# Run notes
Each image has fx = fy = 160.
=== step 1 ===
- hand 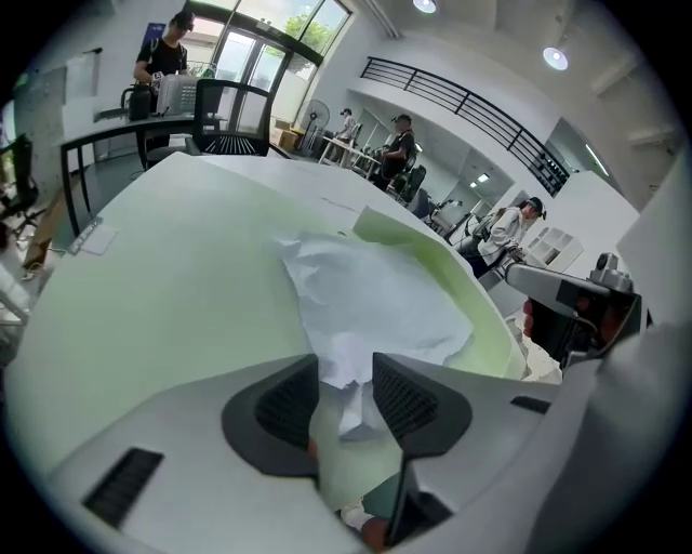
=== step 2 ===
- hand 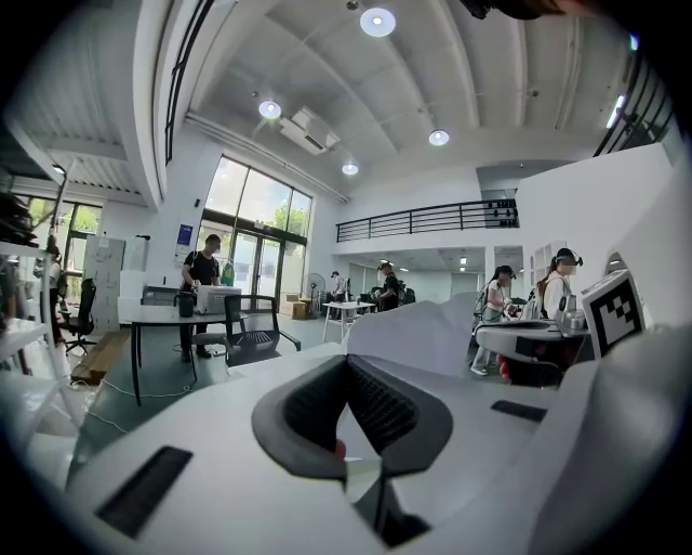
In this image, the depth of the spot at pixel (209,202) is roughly 11.9 feet.
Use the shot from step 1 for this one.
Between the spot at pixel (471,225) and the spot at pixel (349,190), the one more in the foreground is the spot at pixel (349,190).
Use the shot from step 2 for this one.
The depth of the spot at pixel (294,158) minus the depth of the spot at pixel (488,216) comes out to 3.9 feet.
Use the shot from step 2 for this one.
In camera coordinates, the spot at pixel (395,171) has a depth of 19.7 feet.
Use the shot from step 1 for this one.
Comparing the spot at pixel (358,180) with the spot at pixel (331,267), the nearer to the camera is the spot at pixel (331,267).
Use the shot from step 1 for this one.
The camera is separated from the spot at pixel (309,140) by 13.4 feet.
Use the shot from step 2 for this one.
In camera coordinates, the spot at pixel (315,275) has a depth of 19.2 feet.
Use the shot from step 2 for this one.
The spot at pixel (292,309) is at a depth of 17.0 feet.
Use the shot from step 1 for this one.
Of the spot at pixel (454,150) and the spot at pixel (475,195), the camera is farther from the spot at pixel (475,195).
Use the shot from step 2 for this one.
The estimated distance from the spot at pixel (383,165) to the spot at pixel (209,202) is 22.1 feet.
